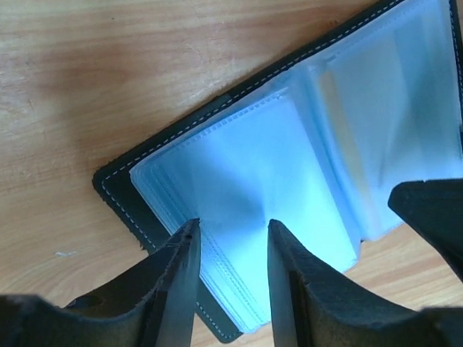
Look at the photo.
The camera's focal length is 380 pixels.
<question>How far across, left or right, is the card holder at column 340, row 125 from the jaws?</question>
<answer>Right: 0.043 m.</answer>
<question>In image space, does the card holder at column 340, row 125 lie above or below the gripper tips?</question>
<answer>Above.</answer>
